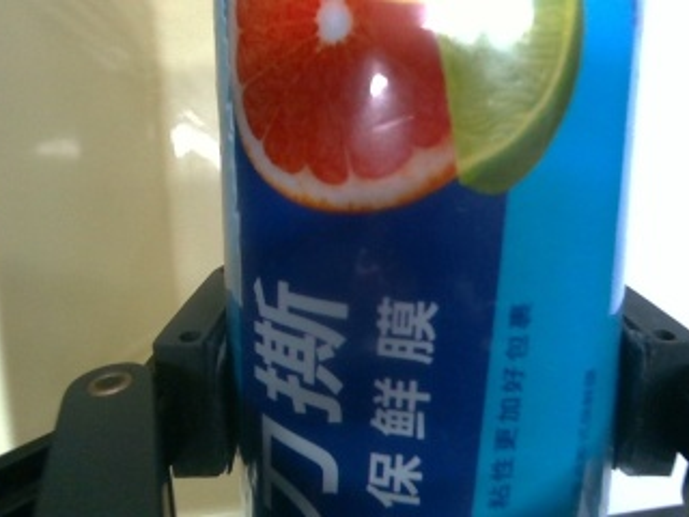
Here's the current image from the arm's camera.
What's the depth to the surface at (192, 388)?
About 7.4 centimeters
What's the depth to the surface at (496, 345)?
About 5.9 centimeters
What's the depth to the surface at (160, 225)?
About 26.5 centimeters
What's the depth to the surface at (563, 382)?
About 6.2 centimeters
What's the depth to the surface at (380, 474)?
About 6.3 centimeters
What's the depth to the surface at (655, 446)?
About 7.3 centimeters
